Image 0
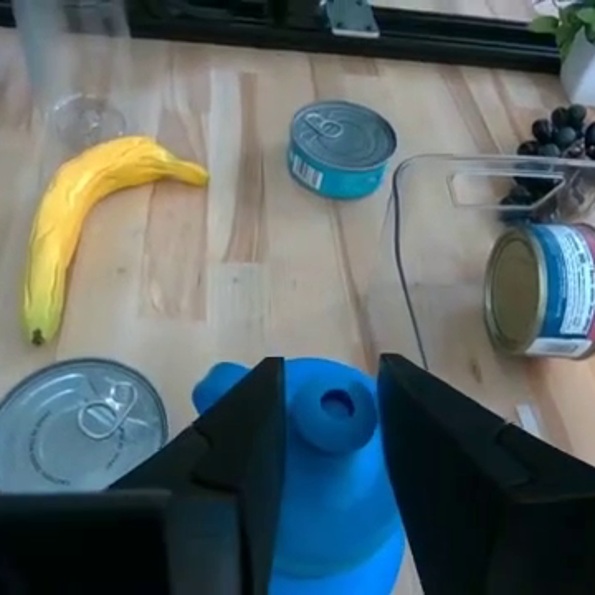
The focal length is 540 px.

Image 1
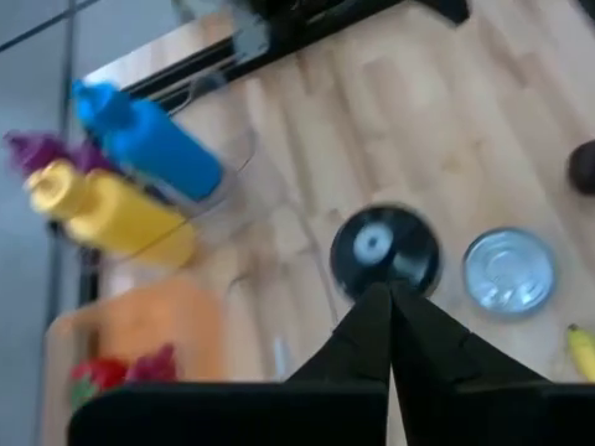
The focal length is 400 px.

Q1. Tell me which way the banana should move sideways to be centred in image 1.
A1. left

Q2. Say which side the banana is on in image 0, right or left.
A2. left

